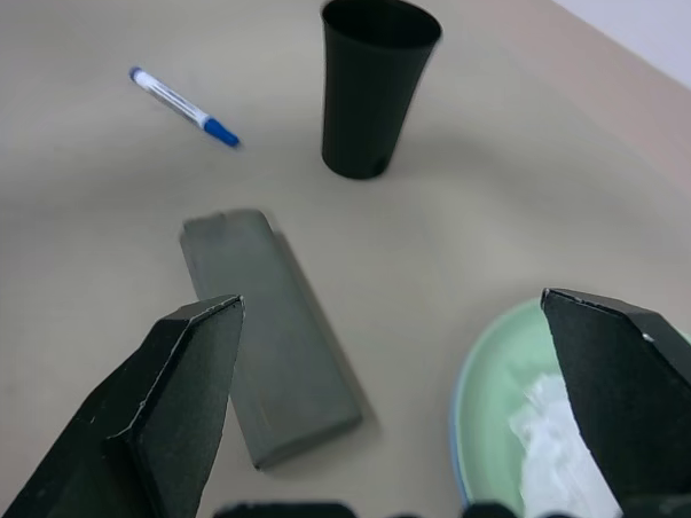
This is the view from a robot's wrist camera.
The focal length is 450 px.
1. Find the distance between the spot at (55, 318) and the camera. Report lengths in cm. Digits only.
26.6
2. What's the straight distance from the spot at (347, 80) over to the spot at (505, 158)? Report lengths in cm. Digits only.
18.9
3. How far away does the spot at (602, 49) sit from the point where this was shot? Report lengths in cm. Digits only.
57.4
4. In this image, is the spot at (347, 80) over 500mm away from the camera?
nope
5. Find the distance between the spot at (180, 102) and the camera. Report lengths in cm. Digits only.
39.4
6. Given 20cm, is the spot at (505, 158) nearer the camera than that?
nope
